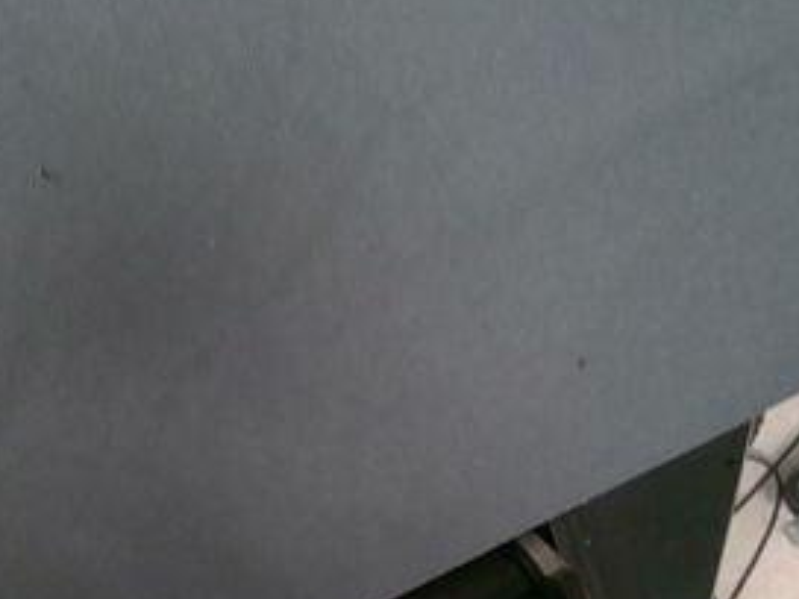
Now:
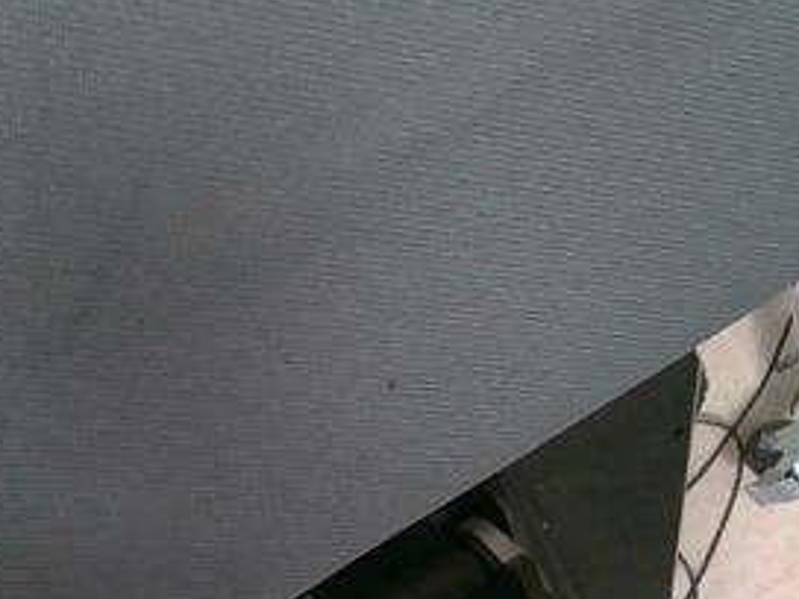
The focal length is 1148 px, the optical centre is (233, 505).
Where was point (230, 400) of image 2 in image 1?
[426, 361]
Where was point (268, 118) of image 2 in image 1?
[503, 82]
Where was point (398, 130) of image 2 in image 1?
[624, 108]
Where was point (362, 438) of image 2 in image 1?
[546, 413]
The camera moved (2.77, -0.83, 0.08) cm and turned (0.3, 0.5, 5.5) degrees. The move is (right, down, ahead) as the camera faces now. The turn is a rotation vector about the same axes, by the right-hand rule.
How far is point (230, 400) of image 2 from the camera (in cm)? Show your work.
Match in image 1: (426, 361)
Lens distortion: small
With the camera's turn undone = (426, 361) rotated by (-0.3, -0.5, -5.5) degrees = (401, 350)
Shift in x = 401 - 230 = 171 px
Pixels from centre = 401 - 233 = 168 px
Depth = (focal length × move right - pixels from centre × move ahead) / shift = (1148 × 2.77 - 168 × 0.08) / 171 = (3179.96 - 13.44) / 171 = 3166.52 / 171 = 18.5 cm
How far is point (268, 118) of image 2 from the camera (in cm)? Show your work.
Match in image 1: (503, 82)
Lens distortion: small
With the camera's turn undone = (503, 82) rotated by (-0.3, -0.5, -5.5) degrees = (451, 66)
Shift in x = 451 - 268 = 183 px
Pixels from centre = 451 - 233 = 218 px
Depth = (focal length × move right - pixels from centre × move ahead) / shift = (1148 × 2.77 - 218 × 0.08) / 183 = (3179.96 - 17.44) / 183 = 3162.52 / 183 = 17.3 cm
